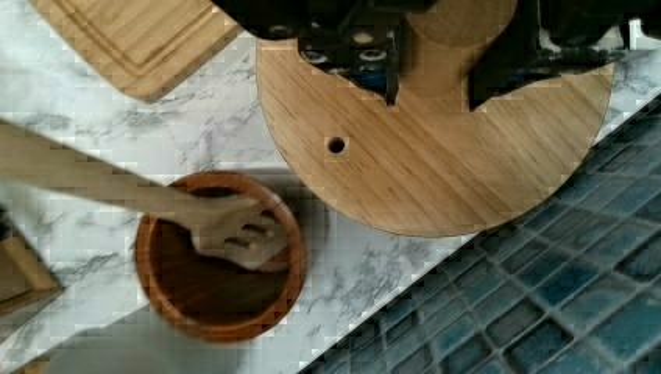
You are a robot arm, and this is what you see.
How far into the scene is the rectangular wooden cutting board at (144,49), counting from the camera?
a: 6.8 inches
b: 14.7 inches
b
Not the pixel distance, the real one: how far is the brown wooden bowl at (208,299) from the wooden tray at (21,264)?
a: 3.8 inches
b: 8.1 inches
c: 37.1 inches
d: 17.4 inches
b
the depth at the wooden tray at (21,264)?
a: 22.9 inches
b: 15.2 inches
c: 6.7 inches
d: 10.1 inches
b
